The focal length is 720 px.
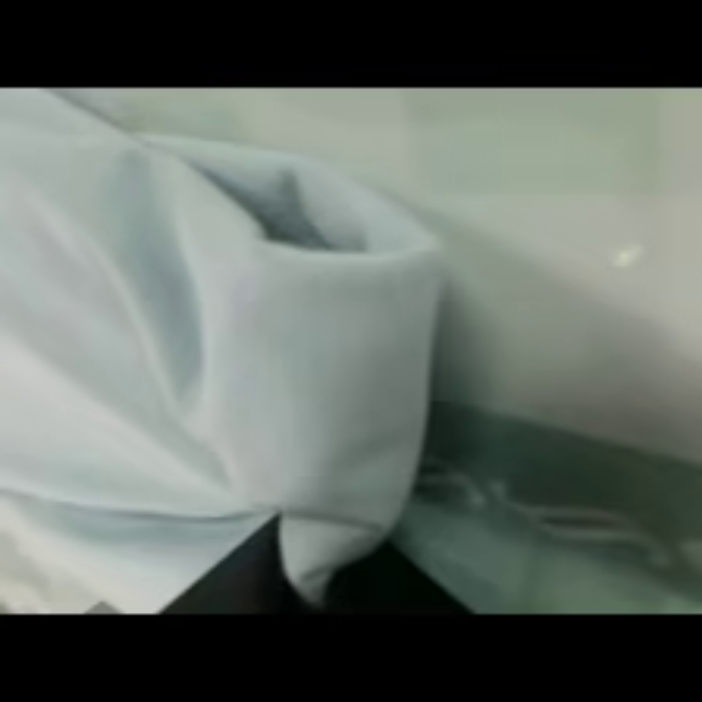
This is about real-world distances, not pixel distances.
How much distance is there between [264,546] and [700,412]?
0.092 metres

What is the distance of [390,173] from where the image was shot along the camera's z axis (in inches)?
4.92

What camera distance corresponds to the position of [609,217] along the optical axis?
0.334ft

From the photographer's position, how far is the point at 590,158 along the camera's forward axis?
0.100 meters

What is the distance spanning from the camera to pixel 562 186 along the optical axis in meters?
0.105

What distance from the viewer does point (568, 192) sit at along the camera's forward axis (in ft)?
0.342

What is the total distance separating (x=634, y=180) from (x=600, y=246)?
0.011 m

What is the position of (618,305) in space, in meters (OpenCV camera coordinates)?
(0.047, -0.013, 0.107)

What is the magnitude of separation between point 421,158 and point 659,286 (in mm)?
43

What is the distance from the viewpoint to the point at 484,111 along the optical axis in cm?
10.8

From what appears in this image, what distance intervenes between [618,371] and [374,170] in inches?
2.10

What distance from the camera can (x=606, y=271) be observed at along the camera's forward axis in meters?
0.106

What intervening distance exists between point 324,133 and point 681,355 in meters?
0.071

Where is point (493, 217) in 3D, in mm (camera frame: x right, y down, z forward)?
(30, -28, 115)

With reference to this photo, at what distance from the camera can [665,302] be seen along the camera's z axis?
10.2cm

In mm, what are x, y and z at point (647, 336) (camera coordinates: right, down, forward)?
(50, -8, 106)

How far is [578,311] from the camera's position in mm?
112
